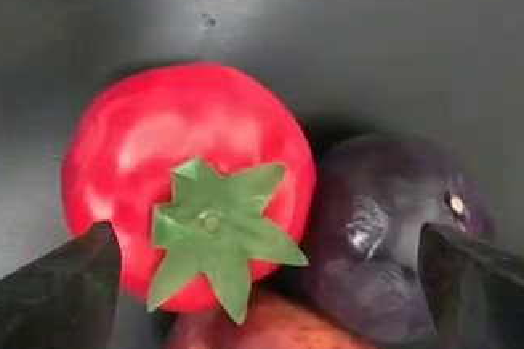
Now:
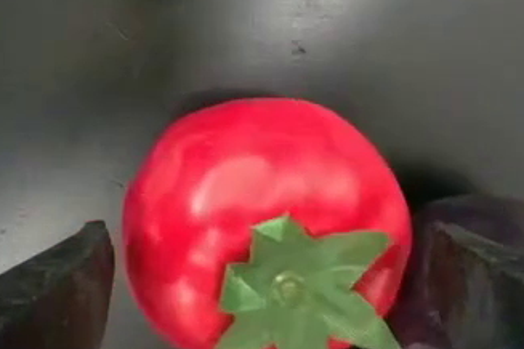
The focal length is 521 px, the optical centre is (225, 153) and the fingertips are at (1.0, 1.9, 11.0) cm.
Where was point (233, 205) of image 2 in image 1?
[155, 156]
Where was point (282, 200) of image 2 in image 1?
[197, 148]
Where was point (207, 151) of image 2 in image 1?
[128, 113]
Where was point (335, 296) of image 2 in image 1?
[250, 223]
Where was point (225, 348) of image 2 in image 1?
[161, 279]
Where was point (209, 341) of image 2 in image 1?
[146, 275]
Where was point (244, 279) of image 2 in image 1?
[169, 216]
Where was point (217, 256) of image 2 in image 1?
[144, 200]
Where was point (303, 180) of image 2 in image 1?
[213, 129]
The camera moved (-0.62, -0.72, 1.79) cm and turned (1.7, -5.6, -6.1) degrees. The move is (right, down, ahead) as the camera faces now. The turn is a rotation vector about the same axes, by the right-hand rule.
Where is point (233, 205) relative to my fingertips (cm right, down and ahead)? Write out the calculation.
Same point in image 1: (155, 156)
Lens distortion: small
With the camera's turn undone = (155, 156) rotated by (-1.7, 5.6, 6.1) degrees = (205, 167)
Shift in y = 167 - 205 = -38 px
Pixels from centre = 167 - 153 = 14 px
Depth = (focal length * move down - pixels from centre * move ahead) / shift = (521 * (-0.72) - 14 * 1.79) / (-38) = (-375.12 - 25.06) / (-38) = -400.18 / (-38) = 10.5 cm
Right of the camera = (x - centre x) * depth / focal length = (233 - 225) * 10.5 / 521 = 0.2 cm
Down from the camera = (y - centre y) * depth / focal length = (205 - 153) * 10.5 / 521 = 1.0 cm
From the fingertips = (right, down, depth) - fingertips = (0.2, 1.0, 10.5) - (1.0, 1.9, 11.0) = (-0.8, -0.9, -0.5) cm
Between the fingers? yes
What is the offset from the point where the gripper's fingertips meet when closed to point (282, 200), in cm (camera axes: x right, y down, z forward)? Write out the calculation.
Same point in image 1: (197, 148)
Lens distortion: small
With the camera's turn undone = (197, 148) rotated by (-1.7, 5.6, 6.1) degrees = (248, 163)
Shift in y = 163 - 200 = -37 px
Pixels from centre = 163 - 153 = 10 px
Depth = (focal length * move down - pixels from centre * move ahead) / shift = (521 * (-0.72) - 10 * 1.79) / (-37) = (-375.12 - 17.9) / (-37) = -393.02 / (-37) = 10.6 cm
Right of the camera = (x - centre x) * depth / focal length = (282 - 225) * 10.6 / 521 = 1.2 cm
Down from the camera = (y - centre y) * depth / focal length = (200 - 153) * 10.6 / 521 = 1.0 cm
From the fingertips = (right, down, depth) - fingertips = (1.2, 1.0, 10.6) - (1.0, 1.9, 11.0) = (0.2, -0.9, -0.4) cm
Between the fingers? maybe
